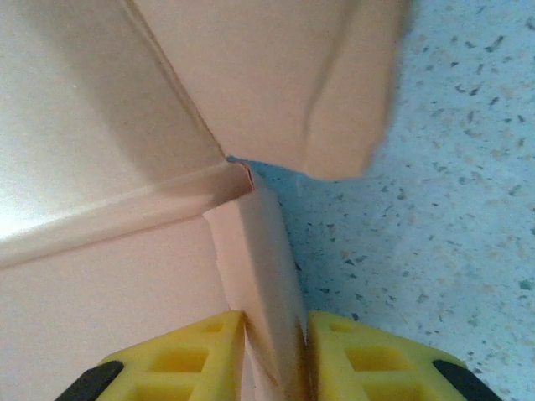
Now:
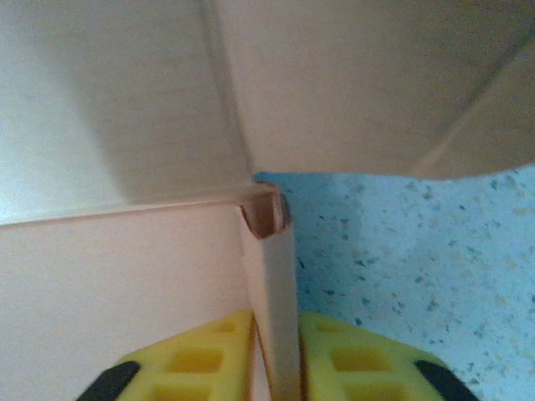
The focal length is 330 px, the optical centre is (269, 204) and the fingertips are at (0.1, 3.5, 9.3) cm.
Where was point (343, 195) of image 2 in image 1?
[326, 203]
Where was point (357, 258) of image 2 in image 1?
[346, 258]
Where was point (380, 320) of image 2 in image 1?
[375, 314]
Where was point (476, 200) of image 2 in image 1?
[447, 196]
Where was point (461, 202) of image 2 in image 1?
[433, 200]
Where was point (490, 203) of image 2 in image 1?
[461, 198]
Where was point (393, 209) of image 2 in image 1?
[372, 211]
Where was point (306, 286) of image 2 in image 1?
[304, 287]
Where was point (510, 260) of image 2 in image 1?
[490, 249]
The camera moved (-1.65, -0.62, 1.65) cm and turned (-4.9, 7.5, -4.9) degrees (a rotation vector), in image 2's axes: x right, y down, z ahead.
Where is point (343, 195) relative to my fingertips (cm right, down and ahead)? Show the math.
Same point in image 1: (326, 203)
Lens distortion: small
Corrected for the turn = (326, 203) rotated by (4.9, -7.5, 4.9) degrees = (283, 178)
Parallax in x = 283 - 343 = -60 px
Pixels from centre = 283 - 269 = 14 px
Depth = (focal length · move right - pixels from centre · move ahead) / parallax = (330 · (-1.65) - 14 · 1.65) / (-60) = (-544.5 - 23.1) / (-60) = -567.6 / (-60) = 9.5 cm
Right of the camera = (x - centre x) · depth / focal length = (343 - 269) · 9.5 / 330 = 2.1 cm
Down from the camera = (y - centre y) · depth / focal length = (195 - 204) · 9.5 / 330 = -0.3 cm
Offset = (right, down, depth) - fingertips = (2.1, -0.3, 9.5) - (0.1, 3.5, 9.3) = (2.0, -3.8, 0.2) cm
Would closing now pinch that exact spot? no
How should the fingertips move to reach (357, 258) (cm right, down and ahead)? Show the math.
Same point in image 1: (346, 258)
Lens distortion: small
Corrected for the turn = (346, 258) rotated by (4.9, -7.5, 4.9) degrees = (297, 233)
Parallax in x = 297 - 357 = -60 px
Pixels from centre = 297 - 269 = 28 px
Depth = (focal length · move right - pixels from centre · move ahead) / parallax = (330 · (-1.65) - 28 · 1.65) / (-60) = (-544.5 - 46.2) / (-60) = -590.7 / (-60) = 9.8 cm
Right of the camera = (x - centre x) · depth / focal length = (357 - 269) · 9.8 / 330 = 2.6 cm
Down from the camera = (y - centre y) · depth / focal length = (258 - 204) · 9.8 / 330 = 1.6 cm
Offset = (right, down, depth) - fingertips = (2.6, 1.6, 9.8) - (0.1, 3.5, 9.3) = (2.5, -1.9, 0.5) cm
Would closing now pinch that exact spot? maybe
